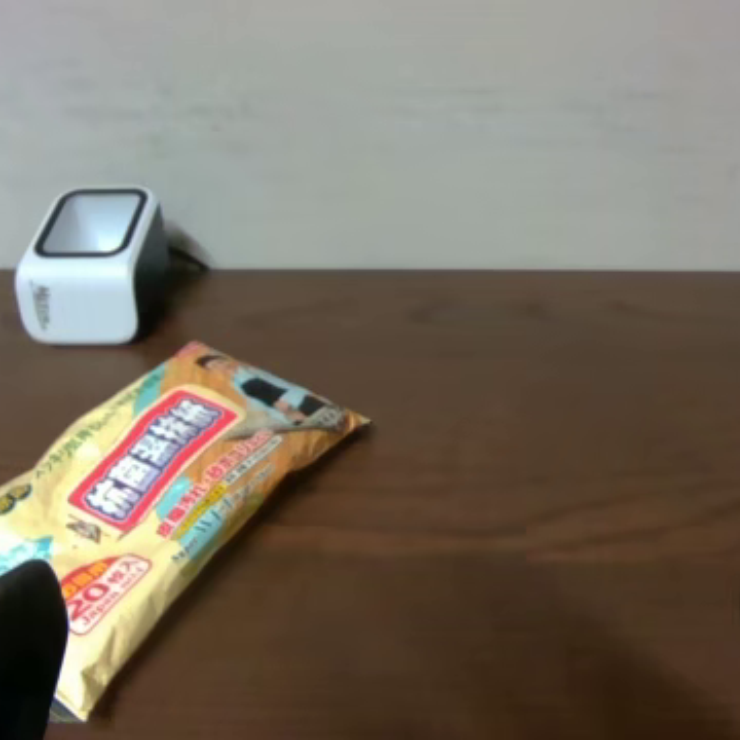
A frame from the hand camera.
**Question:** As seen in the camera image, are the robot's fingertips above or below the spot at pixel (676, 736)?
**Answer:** above

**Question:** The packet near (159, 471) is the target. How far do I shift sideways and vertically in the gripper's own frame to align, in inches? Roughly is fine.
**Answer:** 4 inches to the left and 4 inches down

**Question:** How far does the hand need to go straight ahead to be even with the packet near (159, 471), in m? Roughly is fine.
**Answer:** 0.19 meters

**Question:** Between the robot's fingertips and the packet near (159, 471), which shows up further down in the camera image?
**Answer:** the robot's fingertips

